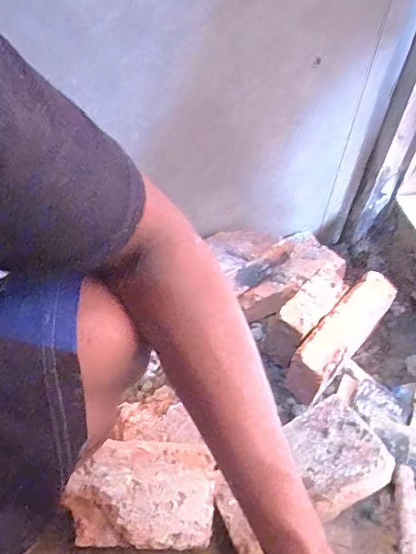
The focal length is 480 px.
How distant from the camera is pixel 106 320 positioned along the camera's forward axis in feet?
1.052

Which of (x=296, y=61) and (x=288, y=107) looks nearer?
(x=296, y=61)

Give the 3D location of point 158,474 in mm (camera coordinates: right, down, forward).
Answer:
(-54, 214, 525)

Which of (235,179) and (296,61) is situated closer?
(296,61)

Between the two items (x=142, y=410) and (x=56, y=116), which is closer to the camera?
(x=56, y=116)

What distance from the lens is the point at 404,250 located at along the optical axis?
2.555ft

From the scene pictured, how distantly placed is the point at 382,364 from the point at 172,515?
386 millimetres

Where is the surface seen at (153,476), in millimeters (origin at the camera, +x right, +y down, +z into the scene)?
(-59, 215, 523)

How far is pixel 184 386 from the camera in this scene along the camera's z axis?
1.053ft

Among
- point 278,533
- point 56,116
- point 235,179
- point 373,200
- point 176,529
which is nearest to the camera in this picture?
point 56,116

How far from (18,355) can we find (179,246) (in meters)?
0.124

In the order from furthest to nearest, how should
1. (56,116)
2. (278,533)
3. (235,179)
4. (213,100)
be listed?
1. (235,179)
2. (213,100)
3. (278,533)
4. (56,116)

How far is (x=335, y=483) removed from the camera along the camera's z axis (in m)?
0.526

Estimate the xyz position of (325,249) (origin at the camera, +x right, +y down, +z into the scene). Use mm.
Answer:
(200, -47, 821)

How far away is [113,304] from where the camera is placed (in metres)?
0.321

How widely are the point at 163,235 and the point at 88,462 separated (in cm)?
32.1

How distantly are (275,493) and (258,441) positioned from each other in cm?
3.1

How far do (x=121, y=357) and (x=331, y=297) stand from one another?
1.382ft

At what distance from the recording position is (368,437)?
1.798ft

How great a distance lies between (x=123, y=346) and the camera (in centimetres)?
32.9

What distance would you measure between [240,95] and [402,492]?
0.500 m

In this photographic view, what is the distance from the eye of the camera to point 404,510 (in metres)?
0.506

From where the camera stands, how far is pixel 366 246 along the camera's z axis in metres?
0.849
